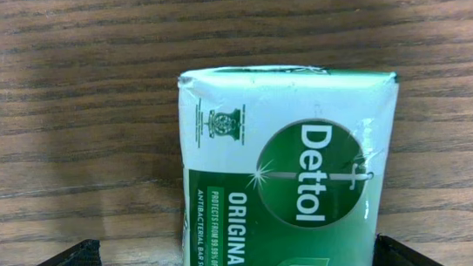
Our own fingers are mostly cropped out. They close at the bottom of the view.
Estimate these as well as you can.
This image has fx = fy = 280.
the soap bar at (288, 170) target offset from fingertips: right: 0.015 m, up: 0.038 m and back: 0.011 m
